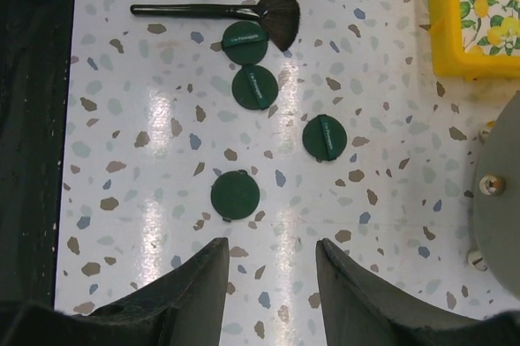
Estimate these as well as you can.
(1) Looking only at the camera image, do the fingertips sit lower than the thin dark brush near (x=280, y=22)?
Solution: yes
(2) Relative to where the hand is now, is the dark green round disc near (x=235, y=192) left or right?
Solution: left
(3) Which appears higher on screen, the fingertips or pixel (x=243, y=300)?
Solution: the fingertips
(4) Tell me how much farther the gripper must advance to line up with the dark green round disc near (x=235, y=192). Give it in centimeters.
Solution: 17.1 cm
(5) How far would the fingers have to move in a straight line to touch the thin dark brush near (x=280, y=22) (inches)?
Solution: 13.1 in
